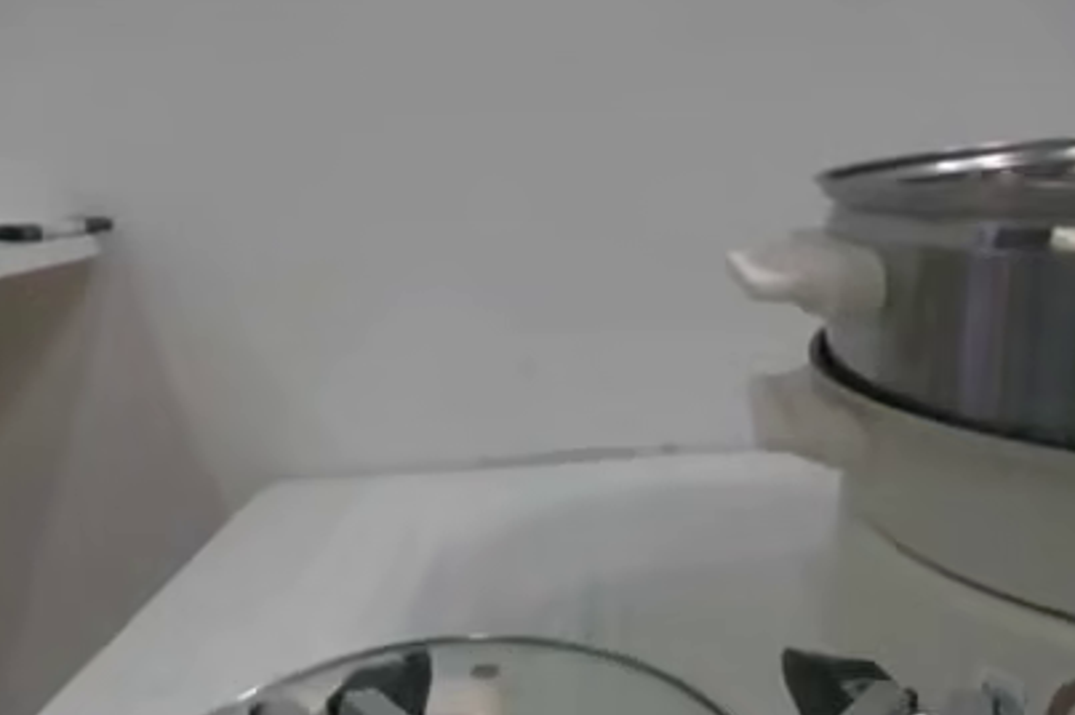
Could you tell me whether the handle located at 812,270 would fit into a gap 11 cm wide? Return a boolean.
true
